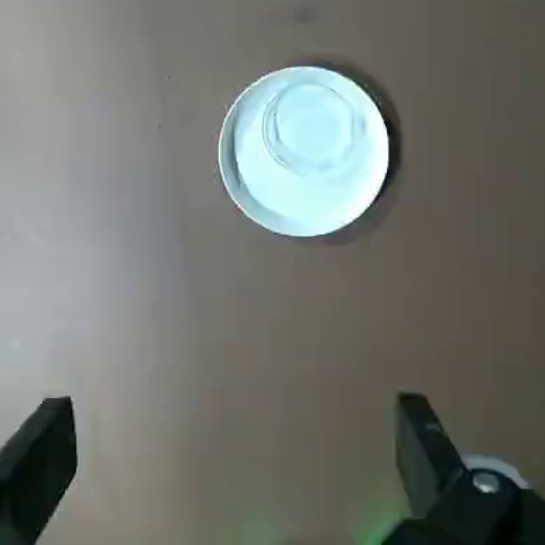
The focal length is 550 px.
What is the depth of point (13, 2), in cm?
59.5
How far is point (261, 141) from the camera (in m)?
0.609
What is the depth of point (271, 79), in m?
0.590
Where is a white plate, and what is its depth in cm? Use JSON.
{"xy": [304, 134], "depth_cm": 60.4}
